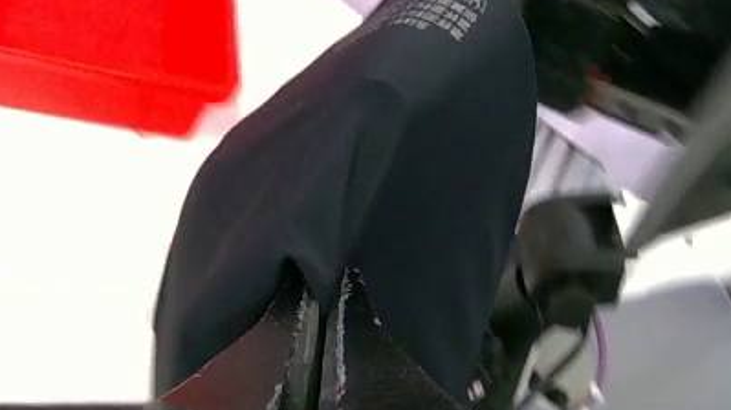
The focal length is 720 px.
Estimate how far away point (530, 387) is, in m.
0.584
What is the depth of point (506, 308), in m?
0.567
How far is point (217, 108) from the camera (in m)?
0.615
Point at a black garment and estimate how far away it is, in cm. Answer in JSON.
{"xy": [385, 163], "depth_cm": 14.0}
